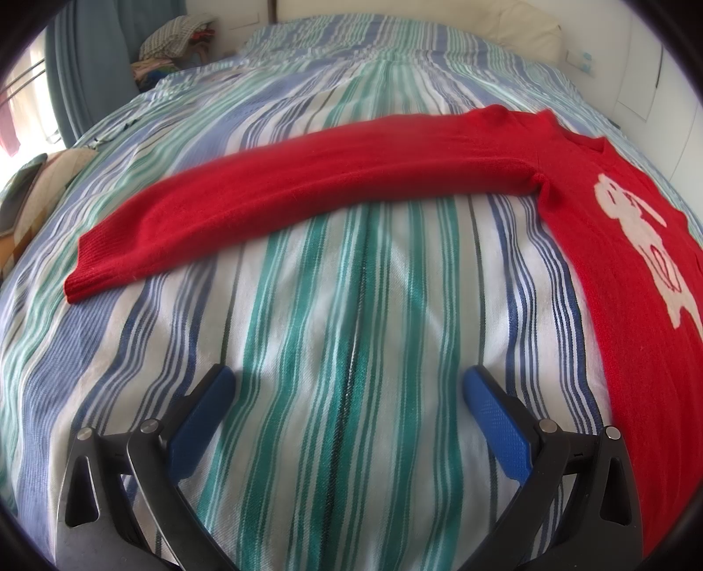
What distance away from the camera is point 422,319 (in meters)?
0.095

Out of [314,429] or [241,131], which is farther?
[241,131]

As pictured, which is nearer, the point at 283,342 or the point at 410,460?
the point at 410,460

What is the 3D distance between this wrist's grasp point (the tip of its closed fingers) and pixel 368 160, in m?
0.115

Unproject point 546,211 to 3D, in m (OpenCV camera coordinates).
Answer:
(0.131, -0.054, 0.137)

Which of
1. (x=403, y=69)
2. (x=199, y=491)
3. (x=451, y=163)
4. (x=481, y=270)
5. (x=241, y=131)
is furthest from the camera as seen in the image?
(x=403, y=69)

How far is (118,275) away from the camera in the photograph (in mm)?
111

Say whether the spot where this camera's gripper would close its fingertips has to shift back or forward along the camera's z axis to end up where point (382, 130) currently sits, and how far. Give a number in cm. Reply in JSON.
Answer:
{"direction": "forward", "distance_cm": 4.4}

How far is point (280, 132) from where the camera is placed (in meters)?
0.189

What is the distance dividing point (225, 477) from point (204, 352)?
0.047 m

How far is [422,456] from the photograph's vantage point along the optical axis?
0.069 m

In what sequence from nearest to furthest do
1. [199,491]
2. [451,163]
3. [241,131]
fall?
1. [199,491]
2. [451,163]
3. [241,131]

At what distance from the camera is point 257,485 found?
0.065m

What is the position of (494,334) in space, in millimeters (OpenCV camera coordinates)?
(56, 15, 91)

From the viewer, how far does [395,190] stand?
0.132 m

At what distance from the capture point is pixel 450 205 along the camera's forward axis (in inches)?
5.26

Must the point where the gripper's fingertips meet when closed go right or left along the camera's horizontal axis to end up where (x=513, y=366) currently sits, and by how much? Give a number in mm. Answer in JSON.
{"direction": "right", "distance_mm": 62}

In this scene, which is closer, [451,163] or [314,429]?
[314,429]

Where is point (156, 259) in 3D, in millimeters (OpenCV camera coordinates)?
(-99, -18, 115)

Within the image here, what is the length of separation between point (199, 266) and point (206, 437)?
0.078 meters

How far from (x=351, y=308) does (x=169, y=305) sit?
8.1 cm

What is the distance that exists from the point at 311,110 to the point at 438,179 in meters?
0.157

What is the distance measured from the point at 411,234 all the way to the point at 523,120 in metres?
0.267

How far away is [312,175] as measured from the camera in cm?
13.6

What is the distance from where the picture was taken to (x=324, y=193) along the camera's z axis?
0.408ft

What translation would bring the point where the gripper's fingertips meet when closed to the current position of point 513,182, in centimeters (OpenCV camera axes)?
(11.0, -10.8, 1.3)

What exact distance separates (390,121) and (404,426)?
0.692ft
